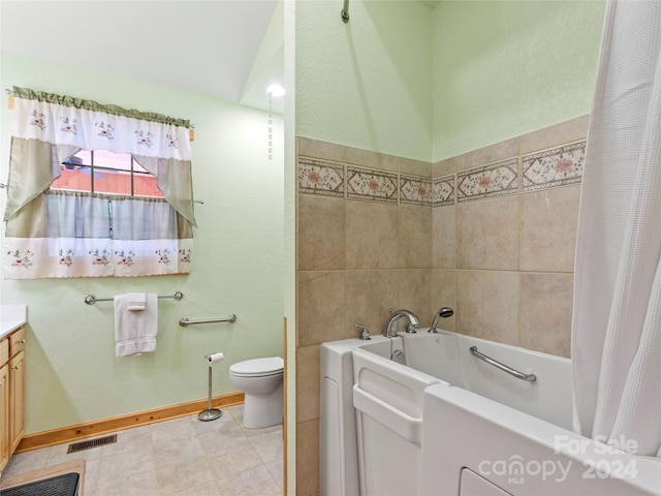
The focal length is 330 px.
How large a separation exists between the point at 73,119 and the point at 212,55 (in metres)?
1.02

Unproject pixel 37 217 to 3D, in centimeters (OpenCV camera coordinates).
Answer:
(-187, -19, 208)

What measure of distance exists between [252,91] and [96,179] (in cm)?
129

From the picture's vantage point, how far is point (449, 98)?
179 centimetres

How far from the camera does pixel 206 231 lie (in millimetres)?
2650

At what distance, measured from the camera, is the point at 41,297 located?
212cm

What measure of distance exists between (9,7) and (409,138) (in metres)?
2.30

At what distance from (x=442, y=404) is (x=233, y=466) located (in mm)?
1557

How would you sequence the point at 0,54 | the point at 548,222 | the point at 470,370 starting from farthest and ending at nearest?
the point at 0,54
the point at 470,370
the point at 548,222

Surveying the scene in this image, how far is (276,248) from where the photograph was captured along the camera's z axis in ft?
9.77

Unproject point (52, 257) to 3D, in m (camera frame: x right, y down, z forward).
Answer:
(-1.82, 0.06, 2.13)

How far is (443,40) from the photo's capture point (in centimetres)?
183

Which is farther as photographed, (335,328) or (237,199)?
(237,199)

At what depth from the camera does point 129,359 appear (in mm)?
2377

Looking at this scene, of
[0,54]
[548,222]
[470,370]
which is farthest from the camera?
[0,54]

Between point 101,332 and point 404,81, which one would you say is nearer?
point 404,81

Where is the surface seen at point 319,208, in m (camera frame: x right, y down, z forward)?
(-0.05, -0.18, 1.49)

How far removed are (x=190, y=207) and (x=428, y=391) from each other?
2226mm

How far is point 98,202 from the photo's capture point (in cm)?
226

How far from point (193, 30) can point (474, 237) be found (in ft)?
6.84

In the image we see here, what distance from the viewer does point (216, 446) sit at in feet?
6.86

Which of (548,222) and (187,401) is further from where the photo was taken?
(187,401)

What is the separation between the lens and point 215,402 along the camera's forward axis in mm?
2650
